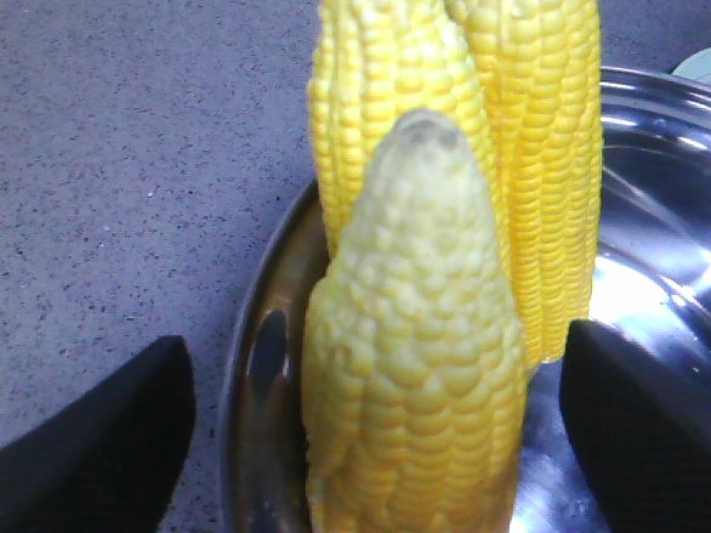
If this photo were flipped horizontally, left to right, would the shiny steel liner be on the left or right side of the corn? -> left
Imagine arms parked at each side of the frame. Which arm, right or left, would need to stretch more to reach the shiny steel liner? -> left
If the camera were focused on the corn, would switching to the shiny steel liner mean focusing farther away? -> yes
